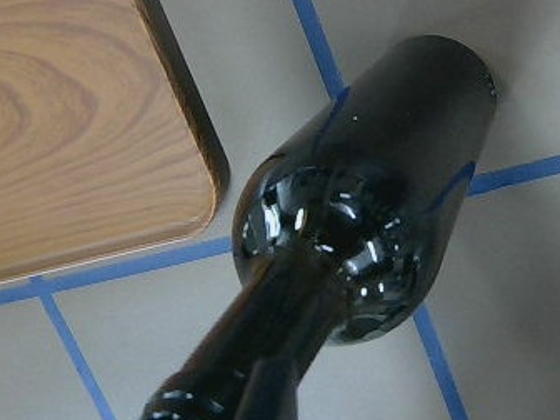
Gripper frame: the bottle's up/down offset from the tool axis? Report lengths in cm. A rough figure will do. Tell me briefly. Shift 2 centimetres up to line up.
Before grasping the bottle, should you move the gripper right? no
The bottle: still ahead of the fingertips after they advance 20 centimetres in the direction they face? no
